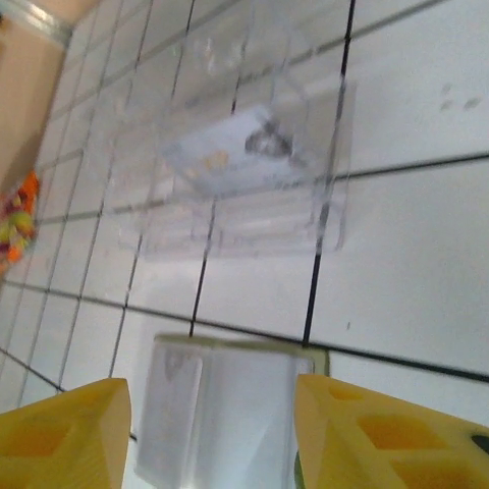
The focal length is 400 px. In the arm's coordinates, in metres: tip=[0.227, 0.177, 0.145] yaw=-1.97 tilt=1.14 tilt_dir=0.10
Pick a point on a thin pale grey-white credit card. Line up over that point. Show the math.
Thin pale grey-white credit card: at (227, 158)
Spot straight below the gripper: (429, 418)
Error right in the image ~ -0.056 m
Error up in the image ~ 0.143 m
Image right, in the arm's axes = (cos(yaw), sin(yaw)) = (cos(-1.97), sin(-1.97)) = (-0.389, -0.921)
Image up, in the arm's axes = (-sin(yaw), cos(yaw)) = (0.921, -0.389)
Move = error right * image right + error up * image up = -0.056 * (-0.389, -0.921) + 0.143 * (0.921, -0.389) = (0.153, -0.004) m
Target = tip + move = (0.227, 0.177) + (0.153, -0.004) = (0.380, 0.173) m
Distance to move = sqrt(0.153**2 + (-0.004)**2) = 0.153 m
Lined up to begin with (within 0.02 m)? 0.153 >= 0.02, so no
